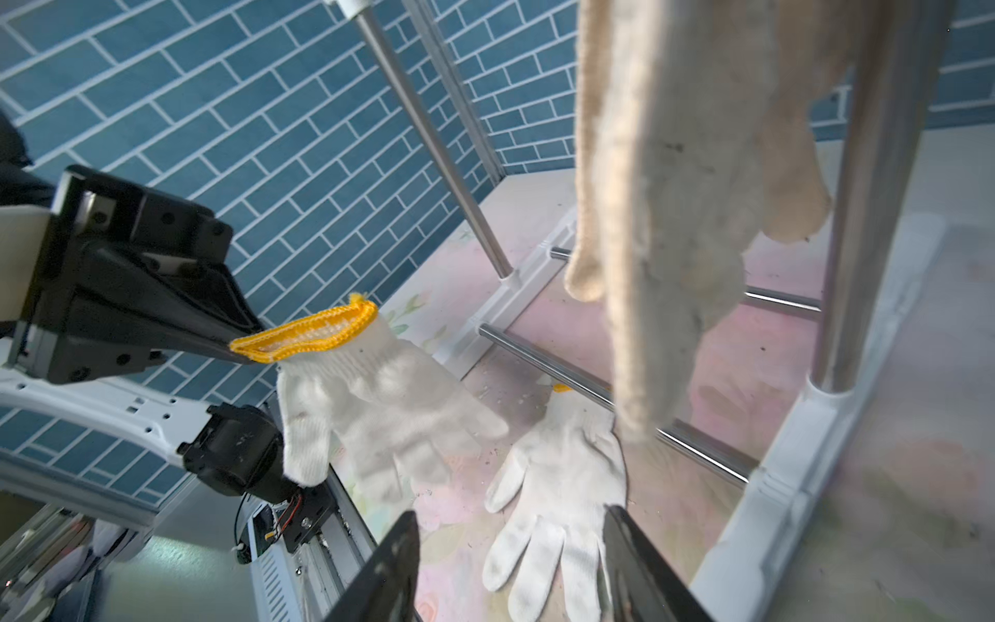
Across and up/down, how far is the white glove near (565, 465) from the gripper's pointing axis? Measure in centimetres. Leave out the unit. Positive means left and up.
[-5.8, -17.5]

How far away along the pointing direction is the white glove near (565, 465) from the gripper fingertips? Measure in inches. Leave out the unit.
7.1

